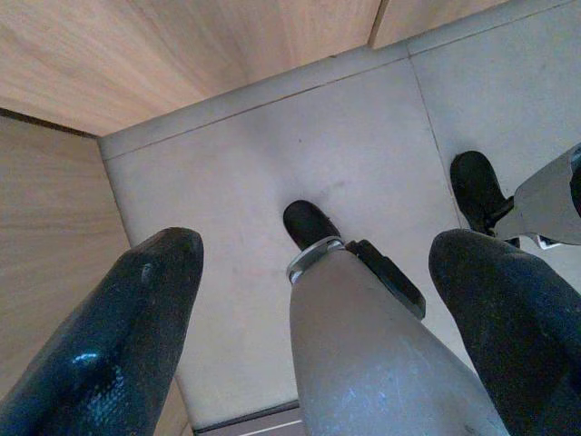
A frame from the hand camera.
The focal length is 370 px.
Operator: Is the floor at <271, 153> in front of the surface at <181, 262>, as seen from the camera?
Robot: No
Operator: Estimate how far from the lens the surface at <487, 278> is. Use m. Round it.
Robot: 0.08 m from the camera.
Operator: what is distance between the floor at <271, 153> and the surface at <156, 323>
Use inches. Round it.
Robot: That's roughly 23 in.
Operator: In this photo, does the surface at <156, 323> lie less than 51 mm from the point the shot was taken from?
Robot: No
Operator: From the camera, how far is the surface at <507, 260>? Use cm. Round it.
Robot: Somewhere near 7 cm.
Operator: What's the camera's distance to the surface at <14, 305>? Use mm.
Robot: Maybe 396 mm.
